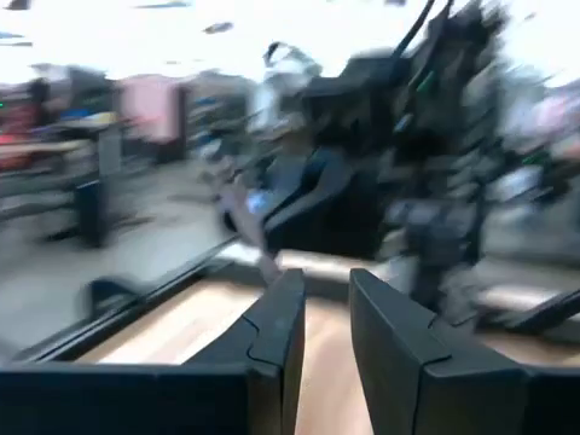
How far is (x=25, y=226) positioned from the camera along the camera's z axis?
3705 millimetres

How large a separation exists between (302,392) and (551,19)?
4.301 metres

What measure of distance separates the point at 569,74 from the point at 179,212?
4214mm

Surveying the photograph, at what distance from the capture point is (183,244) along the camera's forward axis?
11.679ft

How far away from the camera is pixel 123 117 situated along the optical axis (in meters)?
4.196

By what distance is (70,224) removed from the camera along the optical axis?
367.2cm

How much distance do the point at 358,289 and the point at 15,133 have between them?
13.347 ft

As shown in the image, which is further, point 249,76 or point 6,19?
point 249,76

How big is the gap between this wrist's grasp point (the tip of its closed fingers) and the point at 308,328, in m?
0.442

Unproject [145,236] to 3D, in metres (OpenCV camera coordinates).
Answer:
(-1.380, 0.179, 3.759)

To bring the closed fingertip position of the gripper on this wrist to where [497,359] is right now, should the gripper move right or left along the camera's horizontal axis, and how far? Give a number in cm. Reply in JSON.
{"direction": "right", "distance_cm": 2.1}

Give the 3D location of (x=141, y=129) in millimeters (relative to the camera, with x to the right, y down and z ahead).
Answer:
(-1948, -1155, 5179)

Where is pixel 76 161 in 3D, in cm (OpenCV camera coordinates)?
(-195.3, -51.5, 359.5)

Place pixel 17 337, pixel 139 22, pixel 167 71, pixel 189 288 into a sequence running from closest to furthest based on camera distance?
pixel 189 288 → pixel 17 337 → pixel 139 22 → pixel 167 71

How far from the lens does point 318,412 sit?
374mm

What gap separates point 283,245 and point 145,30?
5.391 metres

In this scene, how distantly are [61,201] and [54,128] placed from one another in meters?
0.696

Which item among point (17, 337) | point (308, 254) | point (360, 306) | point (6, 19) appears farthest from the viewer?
point (6, 19)

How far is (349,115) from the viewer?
247 mm

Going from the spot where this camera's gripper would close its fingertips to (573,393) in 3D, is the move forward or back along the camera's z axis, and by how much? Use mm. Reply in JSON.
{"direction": "back", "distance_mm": 74}

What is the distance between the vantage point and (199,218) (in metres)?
4.476

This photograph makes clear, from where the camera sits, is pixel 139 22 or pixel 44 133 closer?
pixel 44 133

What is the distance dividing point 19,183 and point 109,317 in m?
3.318

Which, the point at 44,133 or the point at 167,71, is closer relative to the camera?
the point at 44,133

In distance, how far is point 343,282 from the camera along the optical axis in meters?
0.656

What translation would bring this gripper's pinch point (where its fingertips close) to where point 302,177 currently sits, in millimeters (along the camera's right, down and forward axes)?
(-4, -44, 124)

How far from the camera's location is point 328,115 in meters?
0.252
